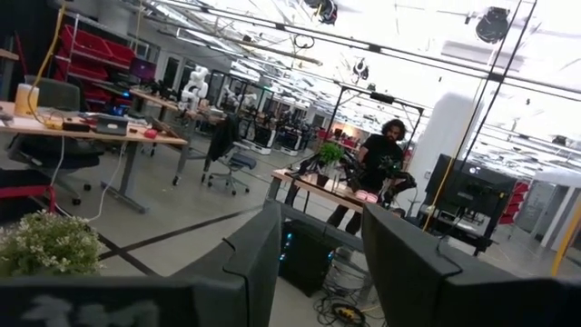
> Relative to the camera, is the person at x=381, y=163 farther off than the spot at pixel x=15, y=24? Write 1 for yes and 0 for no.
0
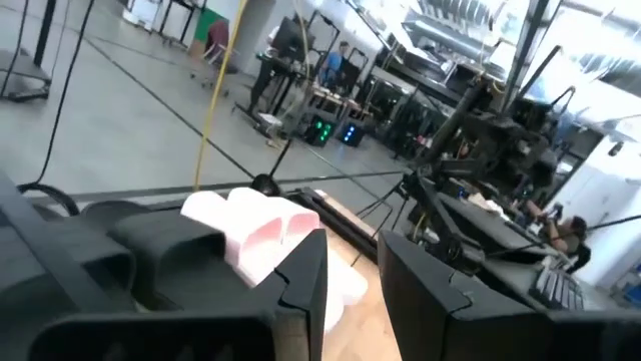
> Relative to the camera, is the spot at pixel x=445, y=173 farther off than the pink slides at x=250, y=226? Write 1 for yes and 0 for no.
1
